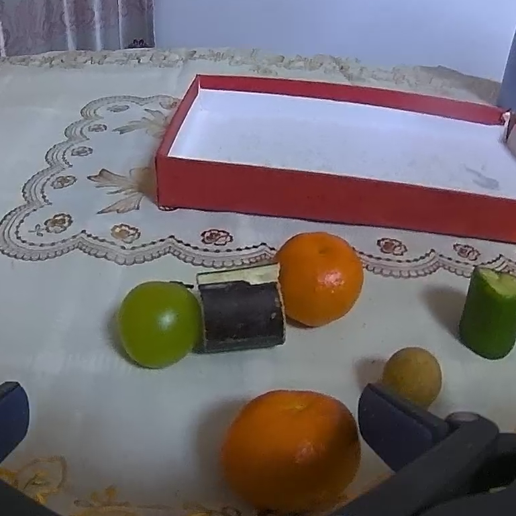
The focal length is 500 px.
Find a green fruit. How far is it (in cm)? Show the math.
Position in the image: (158, 313)
Opposite edges: (158, 281), (158, 368)
Size in the image = 368 − 281 = 87 px
True size ≈ 3.4 cm
Distance = focal length × true size ÷ size in the image = 500 × 3.4 ÷ 87 = 19.5 cm
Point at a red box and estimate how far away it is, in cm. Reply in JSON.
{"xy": [247, 143], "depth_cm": 38.2}
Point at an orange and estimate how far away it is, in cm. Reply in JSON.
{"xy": [292, 447], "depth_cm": 13.5}
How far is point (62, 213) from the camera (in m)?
0.300
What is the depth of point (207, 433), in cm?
17.6
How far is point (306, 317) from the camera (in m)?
0.214
